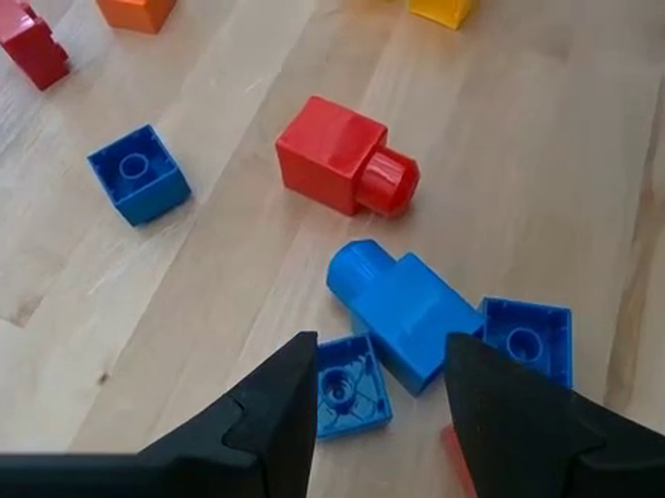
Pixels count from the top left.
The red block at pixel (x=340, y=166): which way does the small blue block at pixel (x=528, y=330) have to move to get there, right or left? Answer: left
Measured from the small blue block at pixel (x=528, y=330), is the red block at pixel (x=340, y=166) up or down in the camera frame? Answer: up
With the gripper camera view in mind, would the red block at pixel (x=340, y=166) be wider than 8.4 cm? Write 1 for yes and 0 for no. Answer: 0
